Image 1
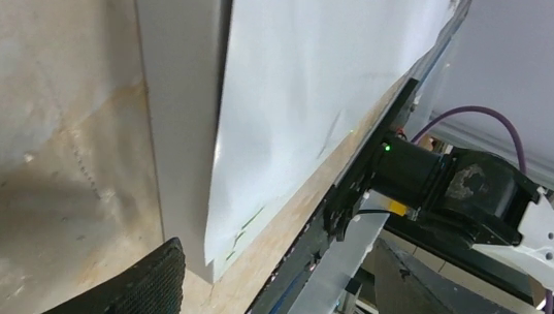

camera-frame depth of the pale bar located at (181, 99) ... 12.5 centimetres
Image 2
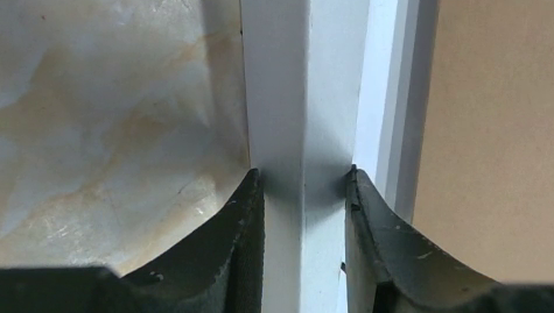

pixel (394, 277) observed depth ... 7.3 centimetres
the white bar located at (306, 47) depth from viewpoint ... 10.5 centimetres
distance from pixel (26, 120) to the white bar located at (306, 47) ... 5.8 centimetres
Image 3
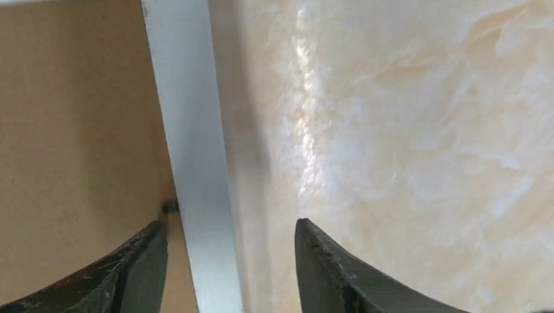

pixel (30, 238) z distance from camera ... 15.7 centimetres
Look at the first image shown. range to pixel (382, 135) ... 45.4 centimetres
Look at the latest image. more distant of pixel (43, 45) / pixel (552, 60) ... Pixel (552, 60)
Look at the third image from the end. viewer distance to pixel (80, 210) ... 12.8 centimetres
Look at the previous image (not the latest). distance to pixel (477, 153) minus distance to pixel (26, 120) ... 12.3 centimetres
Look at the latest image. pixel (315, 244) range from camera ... 11.6 centimetres
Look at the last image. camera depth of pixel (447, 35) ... 15.9 centimetres
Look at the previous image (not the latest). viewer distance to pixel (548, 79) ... 22.5 centimetres
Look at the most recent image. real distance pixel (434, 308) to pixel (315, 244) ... 4.5 centimetres
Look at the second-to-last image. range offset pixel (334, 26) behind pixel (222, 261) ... 2.4 centimetres
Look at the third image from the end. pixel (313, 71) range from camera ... 16.9 centimetres
